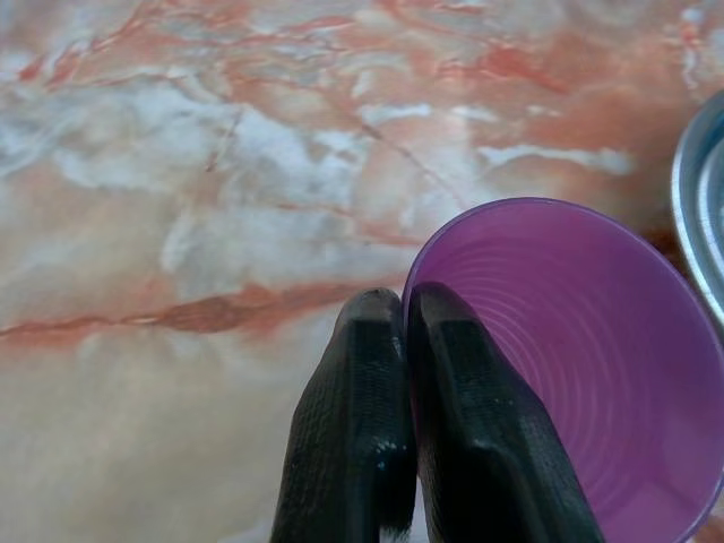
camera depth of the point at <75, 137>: 0.226 m
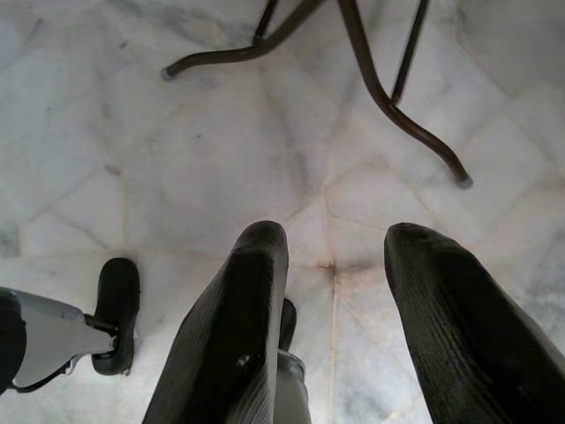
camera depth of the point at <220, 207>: 0.688 m
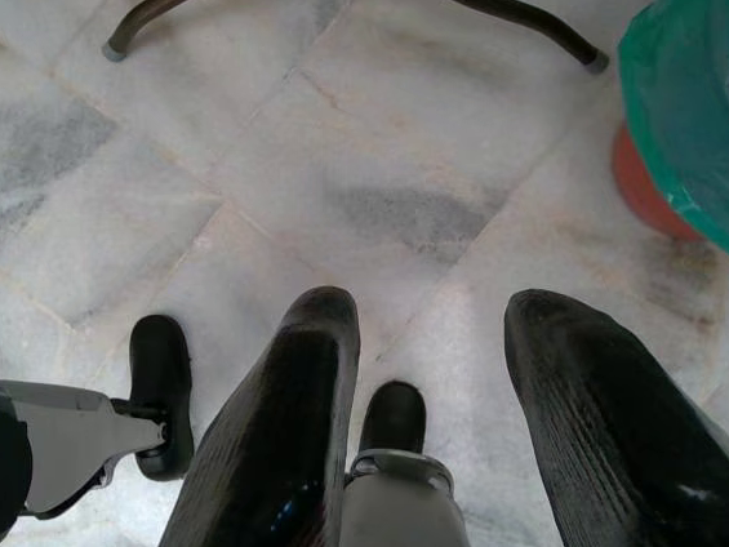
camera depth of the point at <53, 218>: 0.678 m
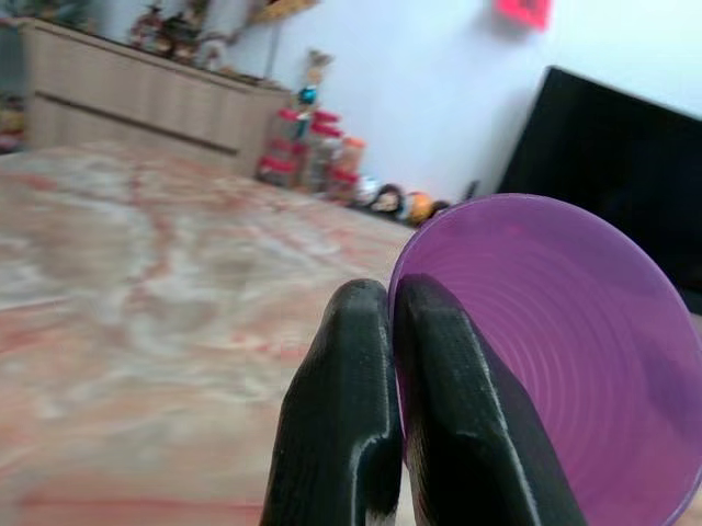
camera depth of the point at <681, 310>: 0.108 m
